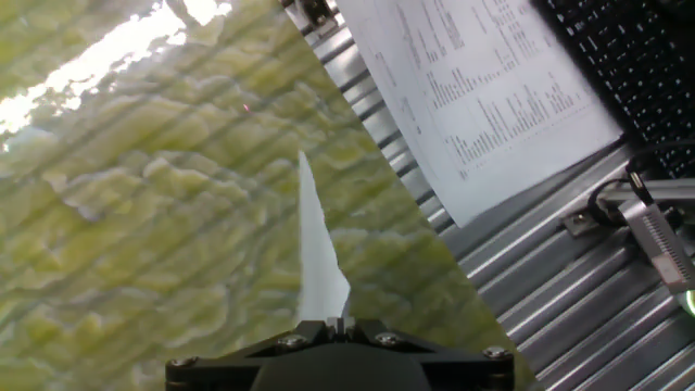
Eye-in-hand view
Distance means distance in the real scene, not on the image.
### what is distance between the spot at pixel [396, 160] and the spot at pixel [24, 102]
428 mm

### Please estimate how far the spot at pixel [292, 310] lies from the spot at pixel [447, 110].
290 mm

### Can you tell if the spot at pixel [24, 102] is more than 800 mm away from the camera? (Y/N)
N

